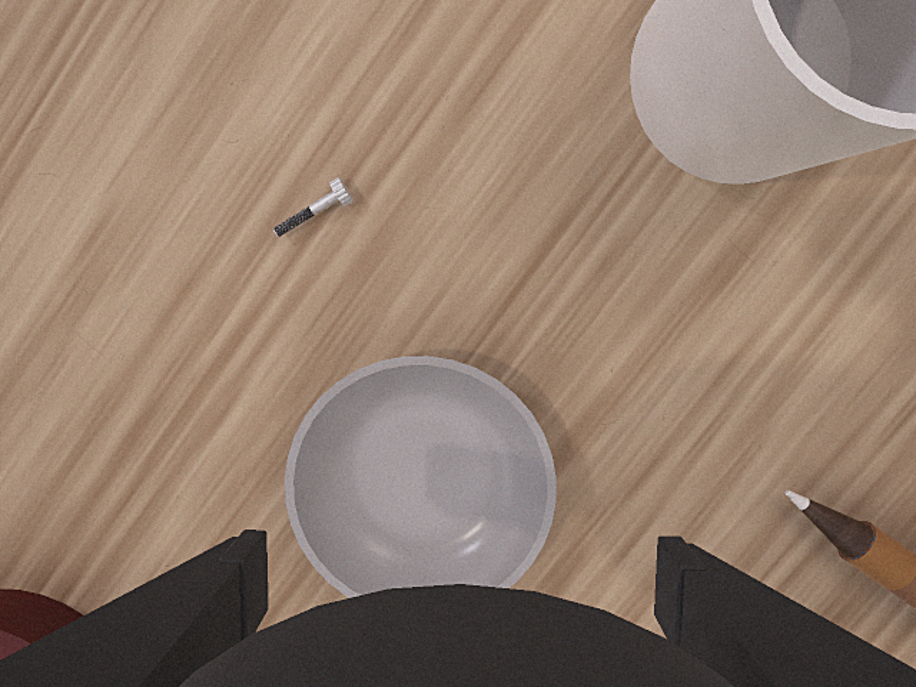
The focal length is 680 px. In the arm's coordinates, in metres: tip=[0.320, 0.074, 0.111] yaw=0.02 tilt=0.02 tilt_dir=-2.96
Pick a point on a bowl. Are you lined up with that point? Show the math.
Bowl: pixel (420, 480)
Going straight down, the gripper lands at: (466, 460)
Error right in the image ≈ -0.017 m
Error up in the image ≈ -0.008 m
Image right, in the arm's axes = (cos(yaw), sin(yaw)) = (cos(0.02), sin(0.02)) = (1.000, 0.020)
Image up, in the arm's axes = (-sin(yaw), cos(yaw)) = (-0.020, 1.000)
Move = error right × image right + error up × image up = -0.017 × (1.000, 0.020) + (-0.008) × (-0.020, 1.000) = (-0.017, -0.008) m
New position = tip + move = (0.320, 0.074) + (-0.017, -0.008) = (0.303, 0.066) m
Length of the move = √((-0.017)² + (-0.008)²) = 0.019 m
Lined up (within 0.02 m)? 0.019 < 0.02, so yes
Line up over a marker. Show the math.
Marker: pixel (865, 548)
Going straight down, the gripper lands at: (466, 460)
Error right in the image ≈ 0.136 m
Error up in the image ≈ -0.025 m
Image right, in the arm's axes = (cos(yaw), sin(yaw)) = (cos(0.02), sin(0.02)) = (1.000, 0.020)
Image up, in the arm's axes = (-sin(yaw), cos(yaw)) = (-0.020, 1.000)
Move = error right × image right + error up × image up = 0.136 × (1.000, 0.020) + (-0.025) × (-0.020, 1.000) = (0.137, -0.022) m
New position = tip + move = (0.320, 0.074) + (0.137, -0.022) = (0.457, 0.052) m
Length of the move = √(0.137² + (-0.022)²) = 0.139 m
Lined up to begin with (within 0.02 m)? 0.139 ≥ 0.02, so no
